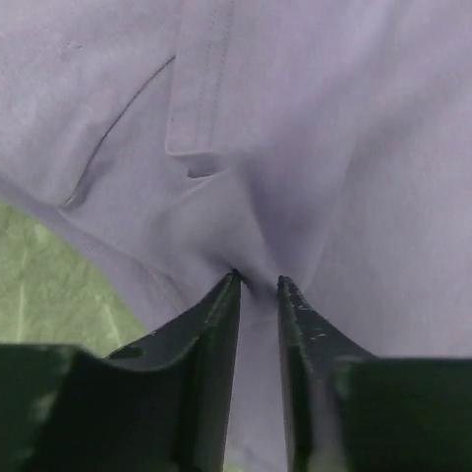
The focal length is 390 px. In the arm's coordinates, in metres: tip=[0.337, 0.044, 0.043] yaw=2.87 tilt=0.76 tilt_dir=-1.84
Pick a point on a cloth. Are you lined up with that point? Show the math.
Cloth: pixel (385, 152)
Where the gripper would land if it went straight down: (260, 273)
Offset right in the image: about 0.056 m
Offset up in the image: about 0.054 m
Image right, in the arm's axes = (cos(yaw), sin(yaw)) = (cos(2.87), sin(2.87)) = (-0.963, 0.268)
Image up, in the arm's axes = (-sin(yaw), cos(yaw)) = (-0.268, -0.963)
Move = offset right * image right + offset up * image up = 0.056 * (-0.963, 0.268) + 0.054 * (-0.268, -0.963) = (-0.068, -0.037) m
Target = tip + move = (0.337, 0.044) + (-0.068, -0.037) = (0.269, 0.007) m
Distance to move = sqrt((-0.068)^2 + (-0.037)^2) = 0.077 m
Lined up (within 0.02 m)? 0.077 >= 0.02, so no
